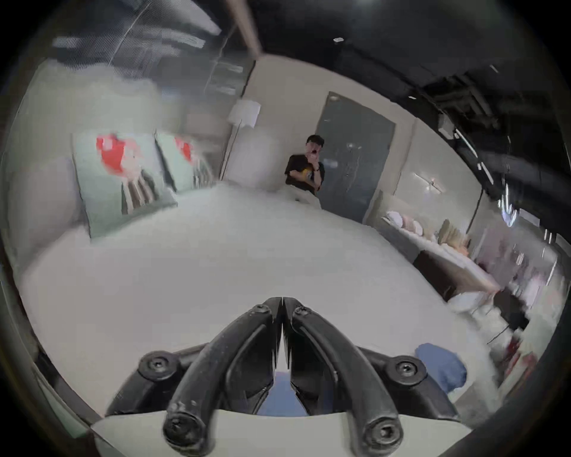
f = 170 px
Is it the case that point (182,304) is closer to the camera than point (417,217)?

Yep.

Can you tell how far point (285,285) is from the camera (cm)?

42.8

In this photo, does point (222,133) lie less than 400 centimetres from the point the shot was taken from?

Yep.

